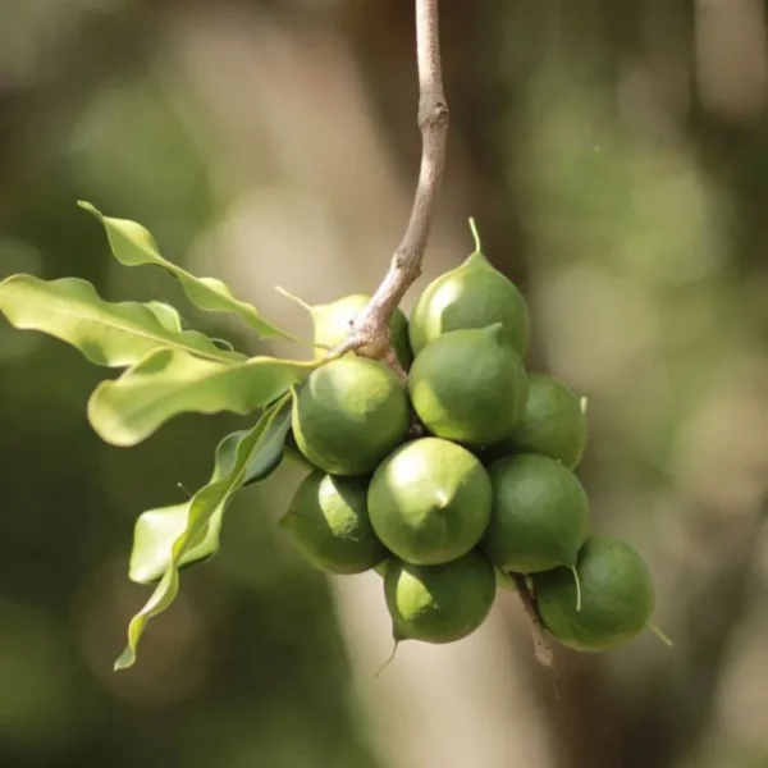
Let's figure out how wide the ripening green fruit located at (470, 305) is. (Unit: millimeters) approx. 30 mm
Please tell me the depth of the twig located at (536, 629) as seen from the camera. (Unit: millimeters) approx. 452 mm
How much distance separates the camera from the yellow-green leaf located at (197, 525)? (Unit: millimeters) approx. 427 mm
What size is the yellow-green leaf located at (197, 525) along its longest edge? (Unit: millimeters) approx. 80 mm
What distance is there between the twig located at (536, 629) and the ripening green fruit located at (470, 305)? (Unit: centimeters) approx. 8.7 cm
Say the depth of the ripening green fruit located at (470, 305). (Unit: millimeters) approx. 462 mm
